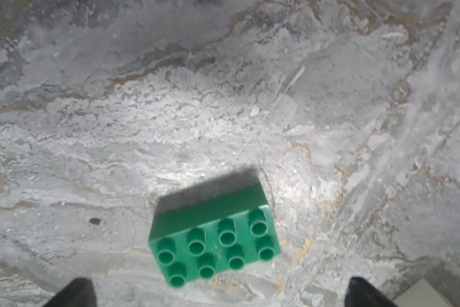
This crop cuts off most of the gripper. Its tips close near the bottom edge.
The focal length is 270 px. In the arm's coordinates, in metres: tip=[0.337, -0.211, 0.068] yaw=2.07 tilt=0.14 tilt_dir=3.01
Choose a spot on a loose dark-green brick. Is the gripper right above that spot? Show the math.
Loose dark-green brick: at (215, 240)
Going straight down, the gripper lands at: (214, 221)
Error right in the picture ≈ 0.001 m
Error up in the picture ≈ -0.009 m
Picture right, in the arm's axes = (cos(yaw), sin(yaw)) = (cos(2.07), sin(2.07)) = (-0.479, 0.878)
Picture up, in the arm's axes = (-sin(yaw), cos(yaw)) = (-0.878, -0.479)
Move = error right × picture right + error up × picture up = 0.001 × (-0.479, 0.878) + (-0.009) × (-0.878, -0.479) = (0.007, 0.005) m
Target = tip + move = (0.337, -0.211) + (0.007, 0.005) = (0.344, -0.206) m
Distance to move = √(0.007² + 0.005²) = 0.009 m
Lined up (within 0.02 m)? 0.009 < 0.02, so yes
